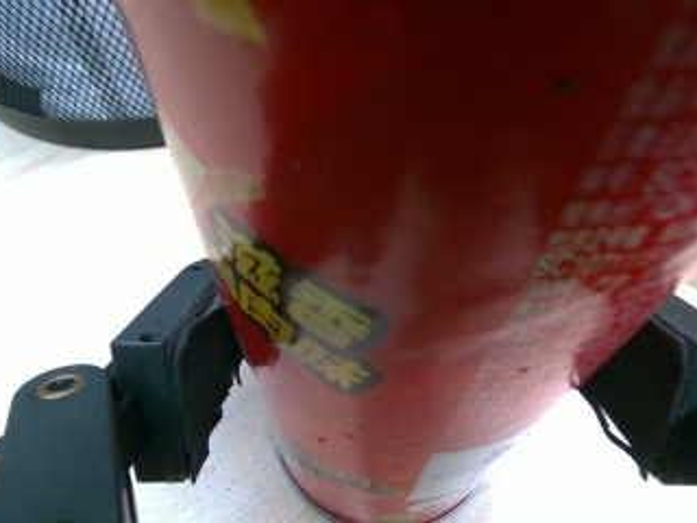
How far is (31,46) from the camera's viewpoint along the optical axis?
192 mm

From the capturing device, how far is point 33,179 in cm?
21.9

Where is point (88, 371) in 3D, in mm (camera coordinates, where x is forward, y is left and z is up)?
(69, 38, -16)

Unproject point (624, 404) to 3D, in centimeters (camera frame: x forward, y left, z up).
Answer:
(8.3, -4.9, -2.6)

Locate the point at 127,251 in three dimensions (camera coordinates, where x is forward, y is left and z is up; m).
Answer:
(0.193, 0.090, 0.004)

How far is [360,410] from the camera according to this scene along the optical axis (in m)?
0.064

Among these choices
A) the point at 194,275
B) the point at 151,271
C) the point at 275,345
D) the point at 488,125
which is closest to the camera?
the point at 488,125

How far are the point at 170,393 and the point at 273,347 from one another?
0.022 meters

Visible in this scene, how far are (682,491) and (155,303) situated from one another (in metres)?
0.149

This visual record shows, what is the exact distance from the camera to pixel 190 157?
0.048 m

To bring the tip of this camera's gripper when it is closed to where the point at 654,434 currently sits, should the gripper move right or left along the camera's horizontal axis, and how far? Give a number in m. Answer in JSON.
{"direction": "right", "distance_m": 0.037}

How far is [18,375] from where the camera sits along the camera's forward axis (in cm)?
16.0

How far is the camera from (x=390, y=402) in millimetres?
61

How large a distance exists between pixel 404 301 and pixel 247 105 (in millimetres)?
23

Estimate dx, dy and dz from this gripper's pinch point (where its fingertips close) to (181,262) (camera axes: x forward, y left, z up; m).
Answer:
(0.076, 0.079, 0.006)

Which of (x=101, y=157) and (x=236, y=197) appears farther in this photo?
(x=101, y=157)

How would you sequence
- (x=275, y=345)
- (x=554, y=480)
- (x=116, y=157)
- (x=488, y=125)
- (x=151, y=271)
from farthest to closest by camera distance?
1. (x=116, y=157)
2. (x=151, y=271)
3. (x=554, y=480)
4. (x=275, y=345)
5. (x=488, y=125)

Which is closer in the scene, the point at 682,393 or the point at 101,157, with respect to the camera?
the point at 682,393

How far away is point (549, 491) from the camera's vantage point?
0.137 metres

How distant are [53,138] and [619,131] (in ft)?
0.838

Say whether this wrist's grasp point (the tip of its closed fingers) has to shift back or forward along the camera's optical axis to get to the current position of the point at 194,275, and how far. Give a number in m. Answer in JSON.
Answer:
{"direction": "back", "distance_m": 0.020}

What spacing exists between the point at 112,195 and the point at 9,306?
0.204ft

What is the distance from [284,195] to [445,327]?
0.022m

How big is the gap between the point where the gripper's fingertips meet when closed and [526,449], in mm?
73

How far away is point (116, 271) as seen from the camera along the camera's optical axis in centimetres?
18.7

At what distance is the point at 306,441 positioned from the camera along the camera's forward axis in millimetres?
78

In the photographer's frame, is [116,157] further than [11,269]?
Yes
